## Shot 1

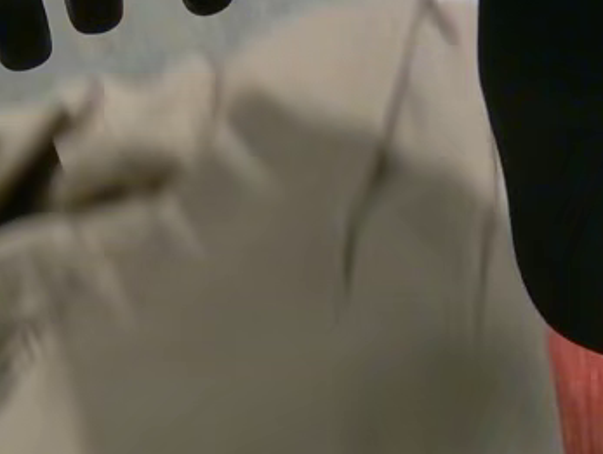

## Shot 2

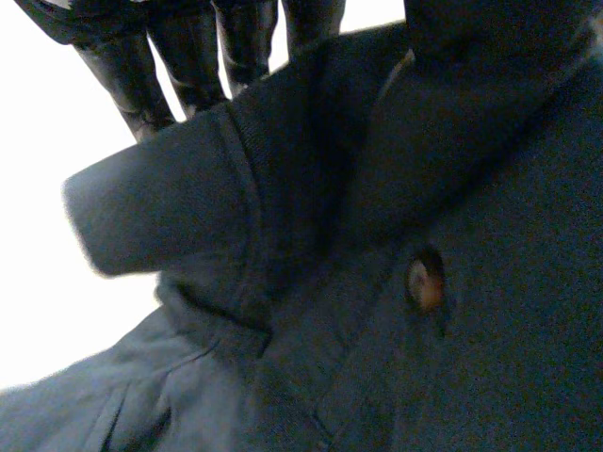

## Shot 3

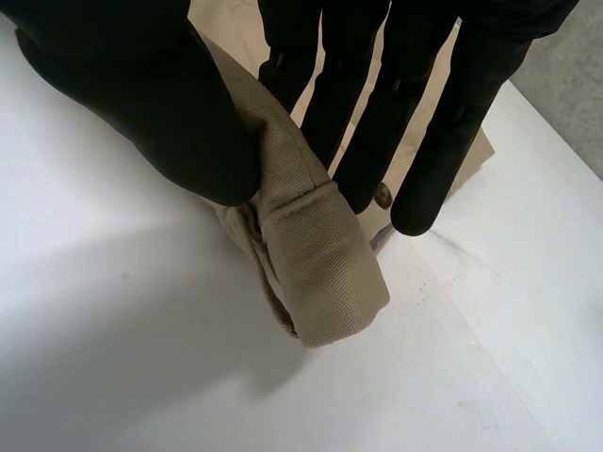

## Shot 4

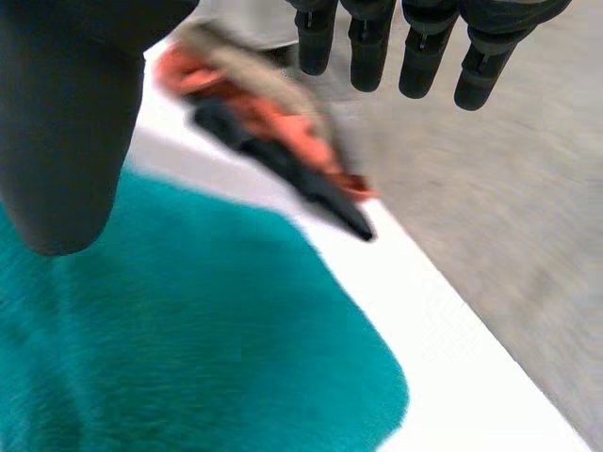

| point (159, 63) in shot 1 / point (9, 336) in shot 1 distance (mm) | 351 |
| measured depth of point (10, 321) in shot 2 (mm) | 526 |
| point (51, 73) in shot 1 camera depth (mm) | 484 |
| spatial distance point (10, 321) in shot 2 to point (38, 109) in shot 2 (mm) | 387 |
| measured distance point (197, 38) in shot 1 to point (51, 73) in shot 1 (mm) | 113 |
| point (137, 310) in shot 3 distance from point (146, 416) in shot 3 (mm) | 40 |
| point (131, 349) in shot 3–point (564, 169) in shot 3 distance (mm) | 606 |
